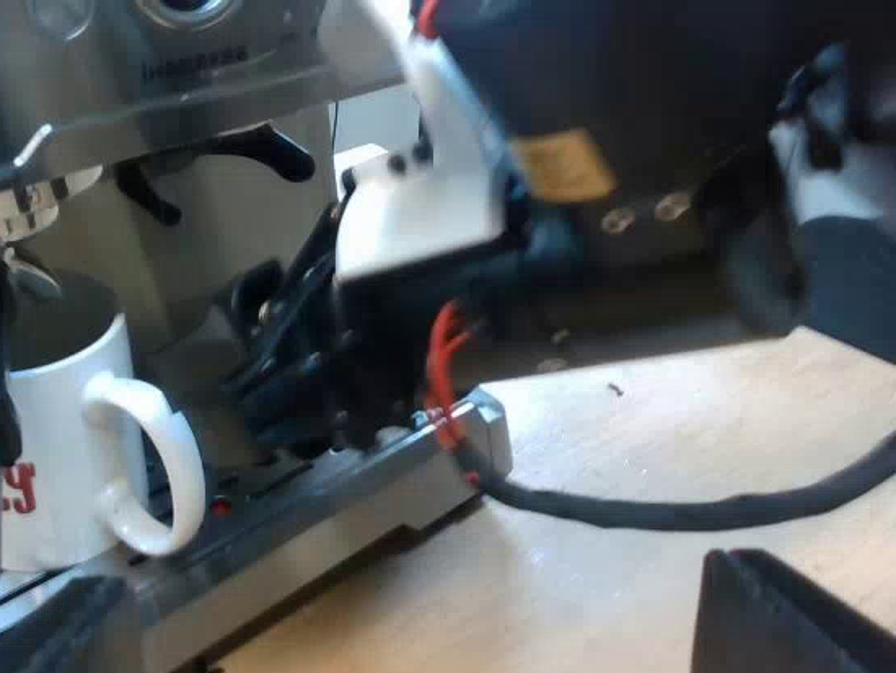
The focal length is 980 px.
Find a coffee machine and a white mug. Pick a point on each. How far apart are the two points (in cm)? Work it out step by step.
Coffee machine: at (72, 131), depth ≈ 28.6 cm
White mug: at (75, 492), depth ≈ 37.5 cm
Offset in the image plane ≈ 11.4 cm
Depth offset = 37.5 - 28.6 = 8.9 cm
Straight-line distance = √(offset in the image plane² + depth offset²) = √(11.4² + 8.9²) = 14.5 cm
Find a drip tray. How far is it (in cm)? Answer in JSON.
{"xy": [285, 520], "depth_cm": 42.4}
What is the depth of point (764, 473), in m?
0.553
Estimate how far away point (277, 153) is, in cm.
41.3
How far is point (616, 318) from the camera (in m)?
0.224
